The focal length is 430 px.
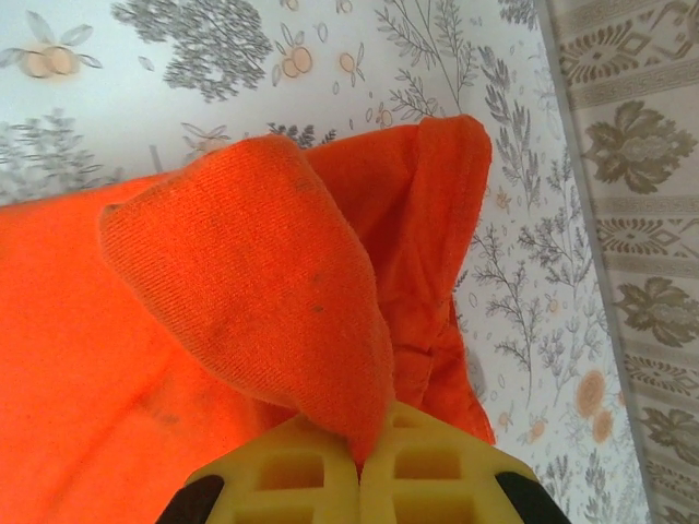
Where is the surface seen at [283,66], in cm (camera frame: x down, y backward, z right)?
(-9.0, -19.5, -3.2)

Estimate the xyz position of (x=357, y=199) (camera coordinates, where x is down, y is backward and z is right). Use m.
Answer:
(-0.029, -0.197, 0.002)

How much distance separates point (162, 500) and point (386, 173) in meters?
0.156

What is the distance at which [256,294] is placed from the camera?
70mm

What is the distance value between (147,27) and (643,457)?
0.563 m

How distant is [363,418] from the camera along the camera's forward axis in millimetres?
72

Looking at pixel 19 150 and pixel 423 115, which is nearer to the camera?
pixel 19 150

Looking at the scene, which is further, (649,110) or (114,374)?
(649,110)

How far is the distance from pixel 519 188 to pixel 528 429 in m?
0.176

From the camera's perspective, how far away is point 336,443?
72 mm

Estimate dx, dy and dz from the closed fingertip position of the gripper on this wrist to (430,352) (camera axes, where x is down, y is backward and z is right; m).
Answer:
(0.014, -0.140, 0.042)

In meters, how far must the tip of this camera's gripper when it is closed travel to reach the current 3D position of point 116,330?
0.088

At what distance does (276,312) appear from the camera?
70 mm

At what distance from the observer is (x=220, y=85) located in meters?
0.182

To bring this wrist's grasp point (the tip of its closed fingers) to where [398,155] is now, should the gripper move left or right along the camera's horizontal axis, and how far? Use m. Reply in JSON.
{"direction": "right", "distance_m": 0.020}

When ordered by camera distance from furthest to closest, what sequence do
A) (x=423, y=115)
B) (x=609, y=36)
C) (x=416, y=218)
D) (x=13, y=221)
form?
(x=609, y=36) → (x=423, y=115) → (x=416, y=218) → (x=13, y=221)

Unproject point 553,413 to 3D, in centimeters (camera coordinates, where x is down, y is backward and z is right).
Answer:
(11.7, -32.6, 15.4)

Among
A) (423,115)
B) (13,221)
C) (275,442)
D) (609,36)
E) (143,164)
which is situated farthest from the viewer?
(609,36)

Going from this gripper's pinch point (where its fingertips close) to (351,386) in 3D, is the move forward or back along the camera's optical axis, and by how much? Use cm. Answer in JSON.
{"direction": "back", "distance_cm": 2.2}

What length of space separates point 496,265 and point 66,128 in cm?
23.9

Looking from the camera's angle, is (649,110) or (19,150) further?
(649,110)

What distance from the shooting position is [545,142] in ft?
0.948

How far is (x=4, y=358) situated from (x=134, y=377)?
0.038m

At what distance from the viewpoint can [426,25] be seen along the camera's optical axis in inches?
9.10

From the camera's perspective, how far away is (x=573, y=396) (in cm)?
33.7

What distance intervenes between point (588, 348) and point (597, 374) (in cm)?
3.0

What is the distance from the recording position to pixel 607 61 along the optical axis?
11.44 inches
